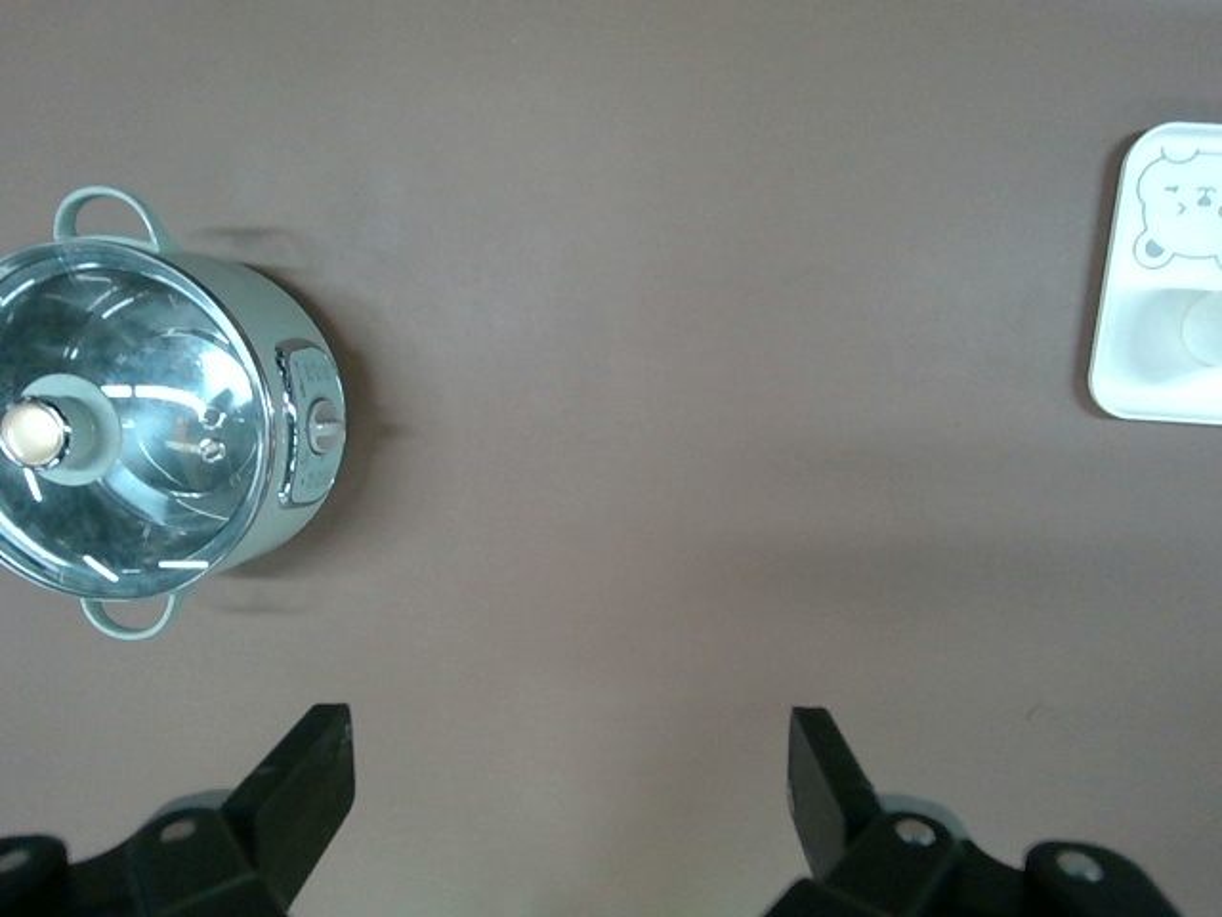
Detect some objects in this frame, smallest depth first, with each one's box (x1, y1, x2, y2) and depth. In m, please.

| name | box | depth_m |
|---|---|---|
| white electric cooking pot | [0, 187, 346, 640] | 0.534 |
| white plastic tray | [1090, 122, 1222, 424] | 0.577 |

